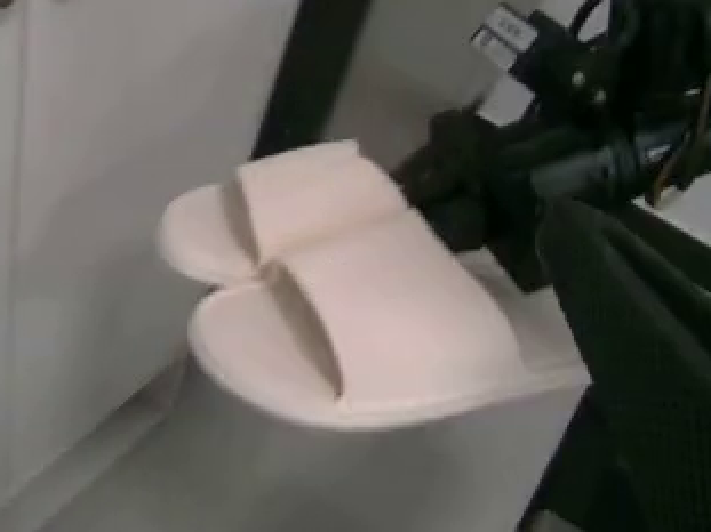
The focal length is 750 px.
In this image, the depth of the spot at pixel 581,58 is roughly 0.35 m.
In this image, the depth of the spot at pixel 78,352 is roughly 0.61 m.
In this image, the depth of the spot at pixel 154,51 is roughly 0.47 m.
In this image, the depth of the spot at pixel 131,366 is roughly 0.74 m.
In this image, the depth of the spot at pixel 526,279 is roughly 0.39 m.
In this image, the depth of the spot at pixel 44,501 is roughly 0.83 m.
